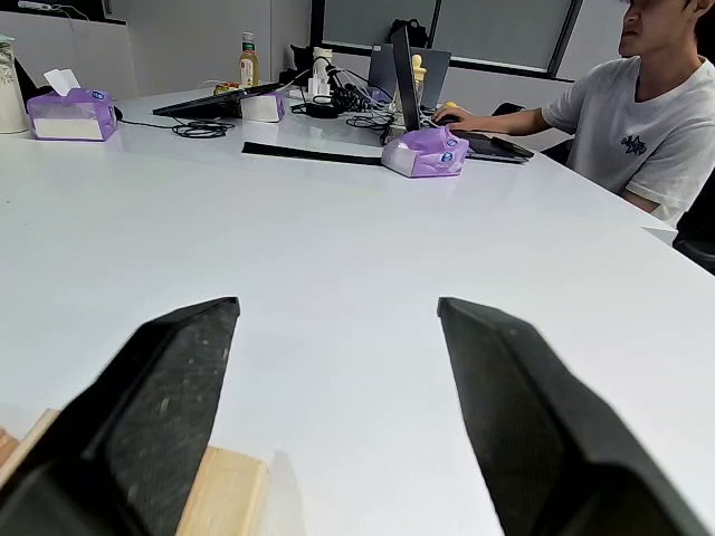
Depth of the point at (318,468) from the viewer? 143 millimetres
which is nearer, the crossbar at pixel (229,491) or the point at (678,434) the crossbar at pixel (229,491)
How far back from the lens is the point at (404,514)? 133 millimetres
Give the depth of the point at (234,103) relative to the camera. 769 millimetres
